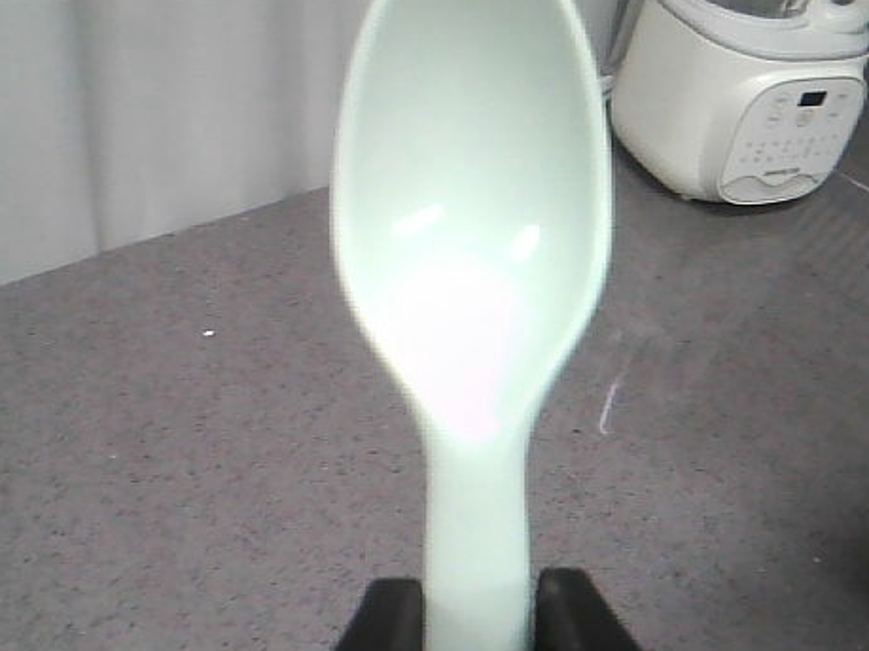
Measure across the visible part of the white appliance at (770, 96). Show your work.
Physical span ≈ 23.9 cm
Endpoints: (612, 96), (864, 96)
Span in pixels = 864 − 612 = 252 px
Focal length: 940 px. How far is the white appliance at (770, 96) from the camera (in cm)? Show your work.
Depth = focal length × physical span / span in pixels = 940 × 23.9 / 252 = 89.2 cm
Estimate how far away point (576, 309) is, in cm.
15.3
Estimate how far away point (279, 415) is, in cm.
66.2
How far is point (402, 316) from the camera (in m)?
0.158
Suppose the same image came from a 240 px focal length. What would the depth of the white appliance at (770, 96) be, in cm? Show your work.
Depth = focal length × physical span / span in pixels = 240 × 23.9 / 252 = 22.8 cm
